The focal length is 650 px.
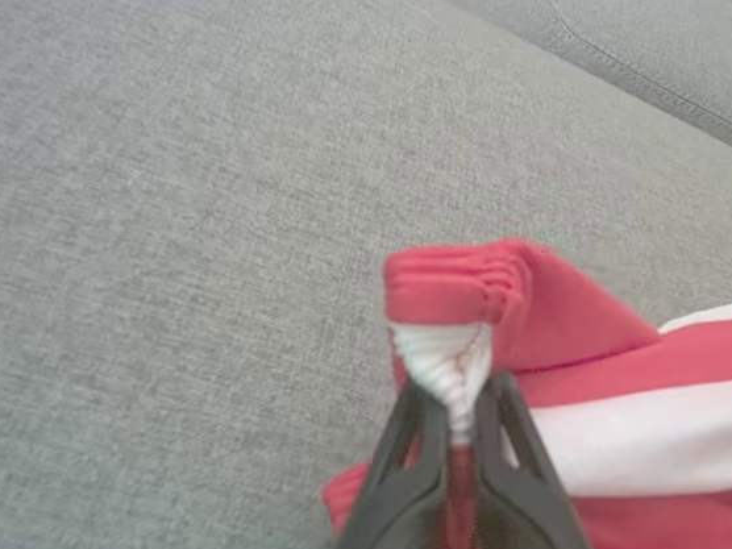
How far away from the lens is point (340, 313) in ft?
0.495

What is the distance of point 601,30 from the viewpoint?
0.489 metres

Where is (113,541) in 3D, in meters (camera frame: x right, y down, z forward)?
(-0.041, 0.044, 0.107)

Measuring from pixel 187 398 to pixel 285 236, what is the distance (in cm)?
5.0

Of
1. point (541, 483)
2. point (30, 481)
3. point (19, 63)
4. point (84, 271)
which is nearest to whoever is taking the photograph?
point (541, 483)

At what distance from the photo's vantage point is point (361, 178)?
0.184 meters

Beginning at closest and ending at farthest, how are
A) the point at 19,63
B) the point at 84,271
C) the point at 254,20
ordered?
the point at 84,271
the point at 19,63
the point at 254,20

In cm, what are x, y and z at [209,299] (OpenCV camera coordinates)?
(-3.3, 0.6, 14.3)

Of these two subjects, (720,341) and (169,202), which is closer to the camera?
(720,341)

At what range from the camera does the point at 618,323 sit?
0.120 meters

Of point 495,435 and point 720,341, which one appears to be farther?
point 720,341

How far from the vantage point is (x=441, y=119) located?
22.1 centimetres

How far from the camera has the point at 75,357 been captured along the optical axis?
0.412 feet

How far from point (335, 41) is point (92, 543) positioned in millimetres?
180

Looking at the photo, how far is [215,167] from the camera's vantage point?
16.9 cm

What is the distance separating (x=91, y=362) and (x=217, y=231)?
43mm

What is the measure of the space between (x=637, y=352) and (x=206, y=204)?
0.104 metres

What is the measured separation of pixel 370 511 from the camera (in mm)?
73

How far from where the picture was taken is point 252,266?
5.97 inches

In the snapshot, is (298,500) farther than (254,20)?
No

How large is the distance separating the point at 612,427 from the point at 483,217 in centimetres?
9.3

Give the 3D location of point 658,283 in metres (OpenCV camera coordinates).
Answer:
(0.095, 0.003, 0.200)

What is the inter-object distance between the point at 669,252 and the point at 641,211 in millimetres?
21
